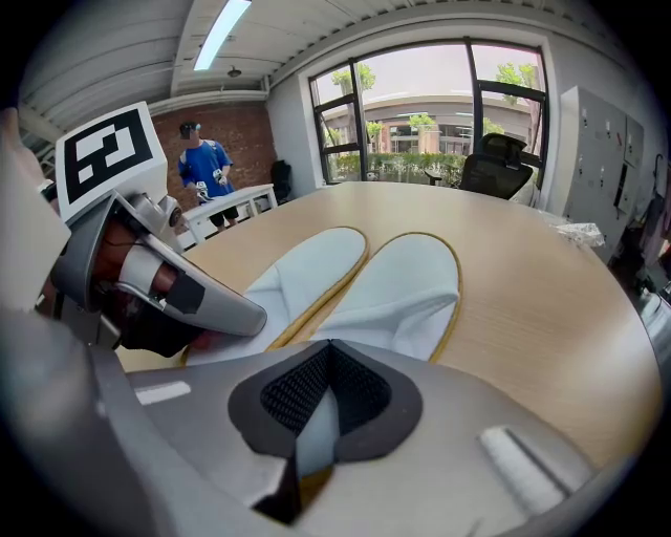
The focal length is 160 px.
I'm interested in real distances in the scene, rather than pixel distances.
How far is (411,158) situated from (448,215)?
7.322 feet

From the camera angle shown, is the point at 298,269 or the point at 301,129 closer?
the point at 298,269

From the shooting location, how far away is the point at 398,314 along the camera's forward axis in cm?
12.0

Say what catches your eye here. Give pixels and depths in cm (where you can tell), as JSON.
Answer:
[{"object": "strip light", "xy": [222, 31]}, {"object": "red brick wall", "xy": [242, 146], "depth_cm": 240.6}, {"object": "black office chair", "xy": [491, 173]}]

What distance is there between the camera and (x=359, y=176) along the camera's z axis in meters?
2.491

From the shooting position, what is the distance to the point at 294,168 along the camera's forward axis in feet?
9.503

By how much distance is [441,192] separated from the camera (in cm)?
45.0

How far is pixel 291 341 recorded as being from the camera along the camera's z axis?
0.119 metres

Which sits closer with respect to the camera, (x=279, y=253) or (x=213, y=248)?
(x=279, y=253)

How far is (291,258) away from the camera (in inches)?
8.21

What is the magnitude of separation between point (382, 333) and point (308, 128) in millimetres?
3214

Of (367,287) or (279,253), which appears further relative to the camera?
(279,253)

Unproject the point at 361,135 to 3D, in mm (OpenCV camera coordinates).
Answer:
(422, -1907, 2009)

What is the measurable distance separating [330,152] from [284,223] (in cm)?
287.9

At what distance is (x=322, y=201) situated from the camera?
468 millimetres

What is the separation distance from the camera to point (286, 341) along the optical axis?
11.7cm

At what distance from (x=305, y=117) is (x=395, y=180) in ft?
6.129

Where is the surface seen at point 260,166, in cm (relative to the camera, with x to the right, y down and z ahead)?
(-150.4, -197.0, 281.1)
